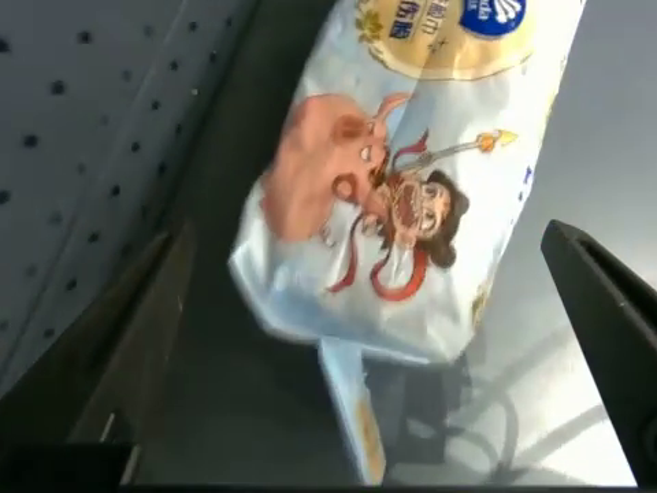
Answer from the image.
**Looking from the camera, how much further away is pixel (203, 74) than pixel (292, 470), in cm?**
Around 5.5cm, I think.

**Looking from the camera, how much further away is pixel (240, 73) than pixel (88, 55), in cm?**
Around 7.2cm, I think.

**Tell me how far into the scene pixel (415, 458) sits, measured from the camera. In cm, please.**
The depth is 19.7cm.

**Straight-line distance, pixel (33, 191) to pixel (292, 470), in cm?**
Around 17.4cm.

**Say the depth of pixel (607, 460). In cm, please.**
That's 18.1cm.

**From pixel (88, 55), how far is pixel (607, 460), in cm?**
Roughly 28.6cm.

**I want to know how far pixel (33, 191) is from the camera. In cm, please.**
20.3cm.

